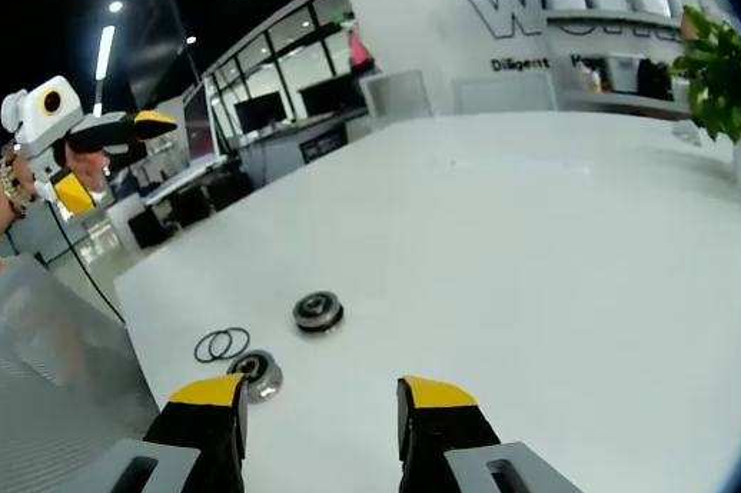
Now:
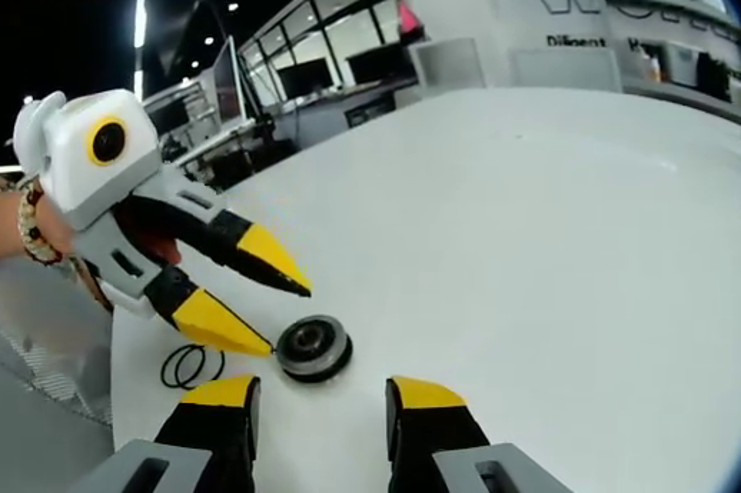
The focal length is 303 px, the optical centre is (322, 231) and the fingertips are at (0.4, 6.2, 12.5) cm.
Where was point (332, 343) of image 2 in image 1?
[332, 304]
